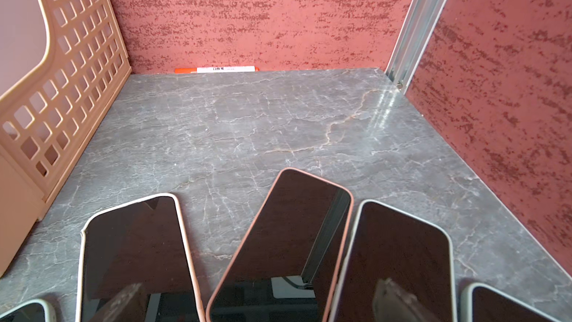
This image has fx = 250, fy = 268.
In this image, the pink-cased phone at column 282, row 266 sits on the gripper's right.
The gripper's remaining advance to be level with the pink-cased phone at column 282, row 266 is 6.8 cm.
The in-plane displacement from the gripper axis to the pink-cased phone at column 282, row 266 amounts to 1.8 cm to the right and 6.1 cm down.
